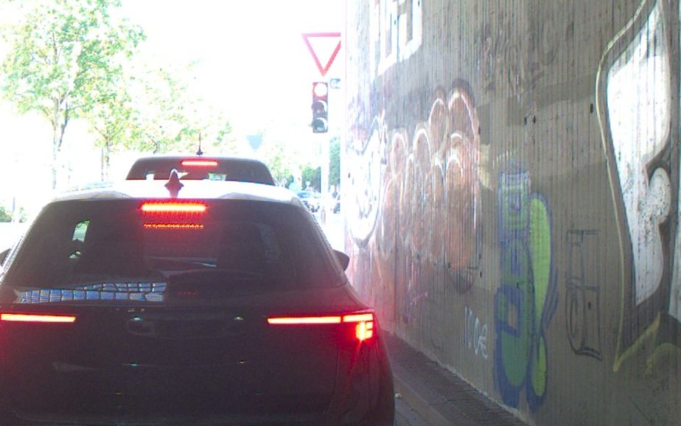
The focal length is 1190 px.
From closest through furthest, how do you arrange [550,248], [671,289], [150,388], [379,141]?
[150,388] → [671,289] → [550,248] → [379,141]

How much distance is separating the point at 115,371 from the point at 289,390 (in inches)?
24.9

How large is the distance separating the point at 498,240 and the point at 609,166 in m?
2.11

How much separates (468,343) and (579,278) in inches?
108

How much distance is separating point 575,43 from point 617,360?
1.76 m

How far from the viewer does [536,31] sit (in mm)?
7571

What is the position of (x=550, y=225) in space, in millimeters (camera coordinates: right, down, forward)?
(1254, 67, 7294)

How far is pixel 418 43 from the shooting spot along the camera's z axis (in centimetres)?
1113

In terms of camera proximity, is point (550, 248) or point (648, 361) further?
point (550, 248)

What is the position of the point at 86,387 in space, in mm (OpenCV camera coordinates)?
(-905, 594, 4199)

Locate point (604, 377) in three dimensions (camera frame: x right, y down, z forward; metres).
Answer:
(1.38, 0.83, 6.45)

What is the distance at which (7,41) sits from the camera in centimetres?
5877

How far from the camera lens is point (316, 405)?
4377 millimetres

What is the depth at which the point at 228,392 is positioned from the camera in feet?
13.8

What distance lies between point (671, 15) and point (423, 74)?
550 cm

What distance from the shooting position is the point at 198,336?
427 cm

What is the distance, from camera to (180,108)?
7668 cm

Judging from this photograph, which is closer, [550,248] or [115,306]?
[115,306]

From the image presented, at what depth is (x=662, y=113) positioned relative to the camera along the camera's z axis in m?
5.67

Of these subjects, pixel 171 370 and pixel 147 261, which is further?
pixel 147 261

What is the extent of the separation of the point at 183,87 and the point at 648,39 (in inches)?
2814

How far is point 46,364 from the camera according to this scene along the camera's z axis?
4.29m

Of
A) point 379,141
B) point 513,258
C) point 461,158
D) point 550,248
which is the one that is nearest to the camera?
point 550,248
